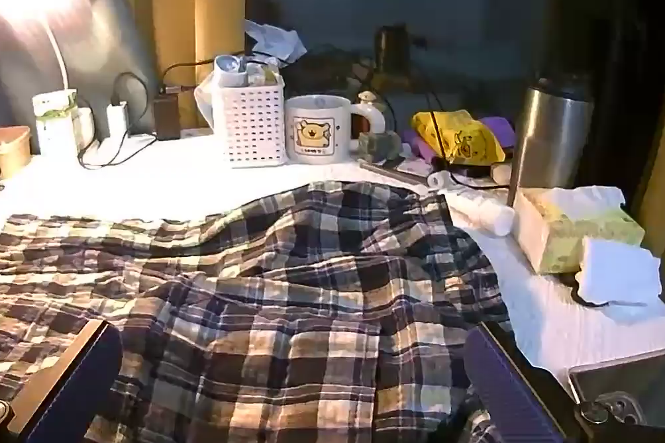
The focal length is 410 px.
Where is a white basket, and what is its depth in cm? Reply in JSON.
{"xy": [248, 114], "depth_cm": 52.2}
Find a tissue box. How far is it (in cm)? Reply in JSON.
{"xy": [550, 236], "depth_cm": 29.8}
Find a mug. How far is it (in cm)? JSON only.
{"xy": [318, 120], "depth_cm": 53.6}
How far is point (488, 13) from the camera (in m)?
0.71
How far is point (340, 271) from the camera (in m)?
0.27
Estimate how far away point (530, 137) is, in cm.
37.4
